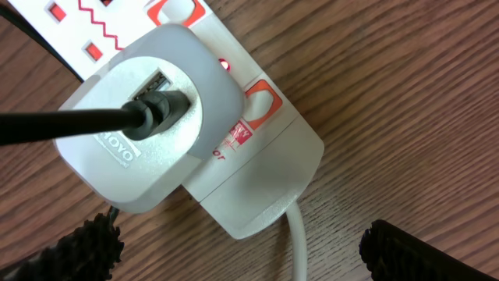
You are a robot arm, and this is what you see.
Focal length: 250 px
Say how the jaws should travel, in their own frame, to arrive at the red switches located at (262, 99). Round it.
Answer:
You'd move 0.01 m to the right, 0.04 m up and 0.04 m forward.
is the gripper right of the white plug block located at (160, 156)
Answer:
yep
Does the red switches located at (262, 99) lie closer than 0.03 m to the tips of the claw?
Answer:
nope
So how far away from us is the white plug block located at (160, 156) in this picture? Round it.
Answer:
0.08 m, roughly.
